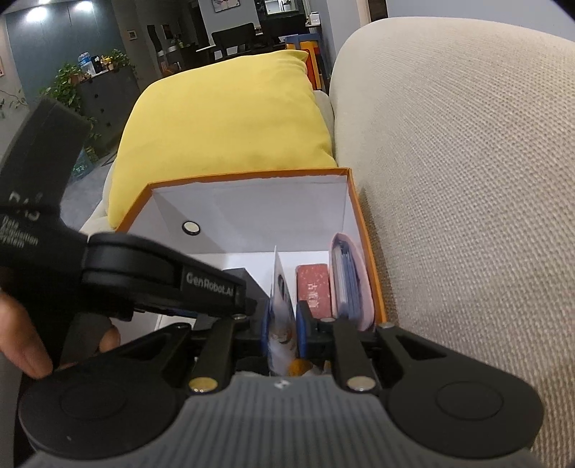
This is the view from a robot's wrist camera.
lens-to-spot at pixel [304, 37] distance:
1.7 m
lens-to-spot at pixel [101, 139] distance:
2.3 m
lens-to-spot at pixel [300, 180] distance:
0.3 m
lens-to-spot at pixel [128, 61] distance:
2.4 m
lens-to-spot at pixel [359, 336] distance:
0.1 m
